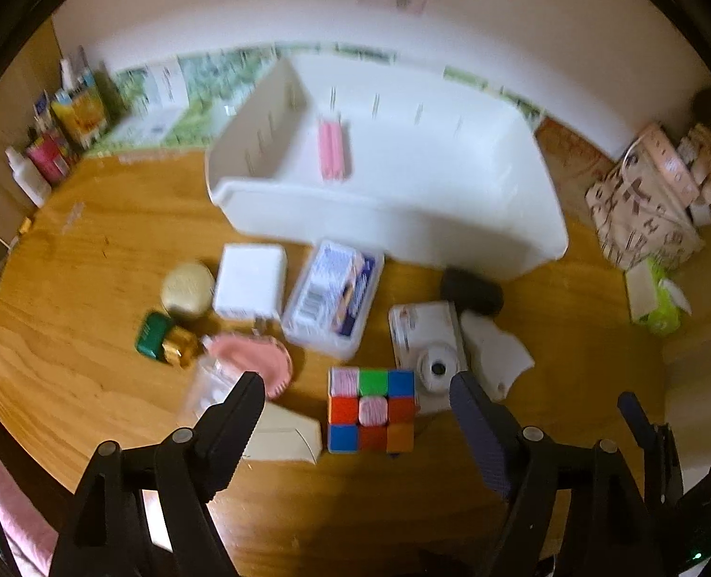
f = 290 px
Range to the black cylinder @ x=471, y=289? No need to be exact. Tell me briefly.

Approximately 0.24 m.

Does the pink comb @ x=255, y=361 lie beyond 0.5 m of the camera? True or false?

False.

Tell me the distance between the camera and the green-gold packet @ x=165, y=339. No need to be exact. Tell me briefly.

0.18 m from the camera.

Quick one: depth of the printed card @ x=332, y=297? No need to be exact. Tell me briefly.

Roughly 0.21 m.

Estimate the true distance between the white bin @ x=400, y=220 and point x=563, y=414. No need to be exact. Tell me briefly.

Around 0.27 m, point to point.

How far back from the lens is point x=259, y=216? No need to be exact. Tell me briefly.

Roughly 0.22 m from the viewpoint.

